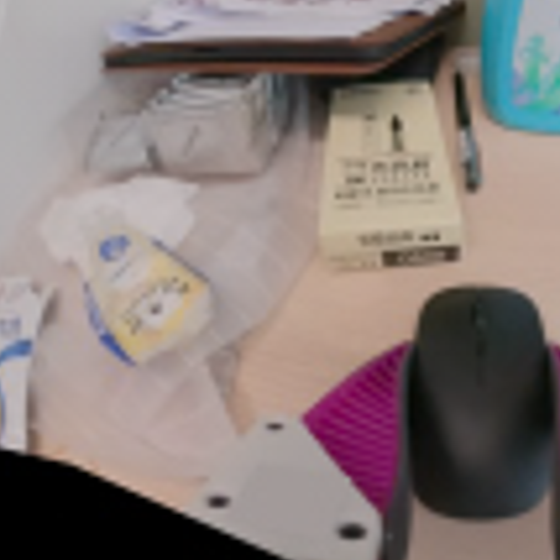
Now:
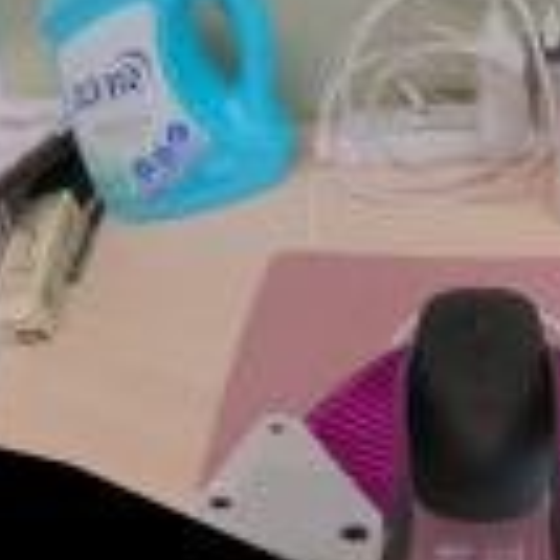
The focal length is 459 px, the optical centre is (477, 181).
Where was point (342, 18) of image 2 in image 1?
out of view
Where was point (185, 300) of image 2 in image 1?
out of view
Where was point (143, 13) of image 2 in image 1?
out of view
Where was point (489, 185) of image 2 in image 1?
out of view
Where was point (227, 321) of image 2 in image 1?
out of view
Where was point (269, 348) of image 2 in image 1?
out of view
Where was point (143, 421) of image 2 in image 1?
out of view
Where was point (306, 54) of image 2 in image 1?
out of view
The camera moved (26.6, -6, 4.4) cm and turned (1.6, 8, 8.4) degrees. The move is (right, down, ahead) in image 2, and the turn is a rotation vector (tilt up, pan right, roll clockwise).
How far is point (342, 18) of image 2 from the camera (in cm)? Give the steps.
In image 1: out of view, so can't triangulate
Depth ≈ 34.0 cm
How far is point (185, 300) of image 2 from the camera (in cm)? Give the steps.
In image 1: out of view, so can't triangulate
Depth ≈ 24.1 cm
